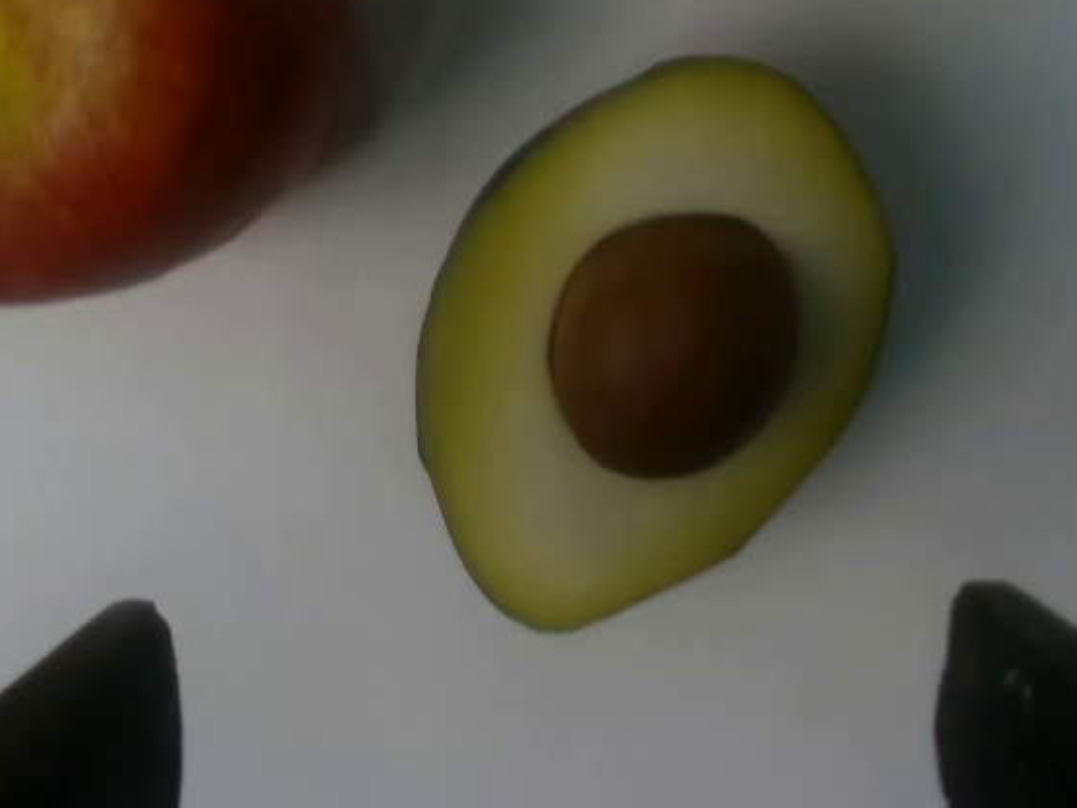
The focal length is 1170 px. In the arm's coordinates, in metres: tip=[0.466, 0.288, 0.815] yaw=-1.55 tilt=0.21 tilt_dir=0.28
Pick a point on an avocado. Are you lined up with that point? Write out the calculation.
Avocado: at (664, 335)
Spot straight below the gripper: (560, 485)
Gap right in the picture ≈ 0.014 m
Gap up in the picture ≈ 0.025 m
Picture right, in the arm's axes = (cos(yaw), sin(yaw)) = (cos(-1.55), sin(-1.55)) = (0.021, -1.000)
Picture up, in the arm's axes = (-sin(yaw), cos(yaw)) = (1.000, 0.021)
Move = gap right * picture right + gap up * picture up = 0.014 * (0.021, -1.000) + 0.025 * (1.000, 0.021) = (0.025, -0.013) m
Target = tip + move = (0.466, 0.288) + (0.025, -0.013) = (0.491, 0.275) m
Length of the move = sqrt(0.025^2 + (-0.013)^2) = 0.028 m
Lined up (within 0.02 m)? 0.028 >= 0.02, so no
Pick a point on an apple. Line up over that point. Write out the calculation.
Apple: at (93, 72)
Spot straight below the gripper: (560, 485)
Gap right in the picture ≈ -0.054 m
Gap up in the picture ≈ 0.059 m
Picture right, in the arm's axes = (cos(yaw), sin(yaw)) = (cos(-1.55), sin(-1.55)) = (0.021, -1.000)
Picture up, in the arm's axes = (-sin(yaw), cos(yaw)) = (1.000, 0.021)
Move = gap right * picture right + gap up * picture up = -0.054 * (0.021, -1.000) + 0.059 * (1.000, 0.021) = (0.058, 0.055) m
Target = tip + move = (0.466, 0.288) + (0.058, 0.055) = (0.524, 0.343) m
Length of the move = sqrt(0.058^2 + 0.055^2) = 0.080 m
Already lined up (within 0.02 m)? 0.080 >= 0.02, so no
